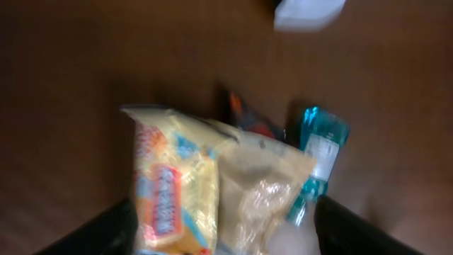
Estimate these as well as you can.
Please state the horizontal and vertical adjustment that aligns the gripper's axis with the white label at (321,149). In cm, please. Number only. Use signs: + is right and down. [14.2, 10.8]
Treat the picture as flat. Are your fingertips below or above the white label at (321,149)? below
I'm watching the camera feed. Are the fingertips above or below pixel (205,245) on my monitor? above
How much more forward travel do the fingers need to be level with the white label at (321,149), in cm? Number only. 22.6
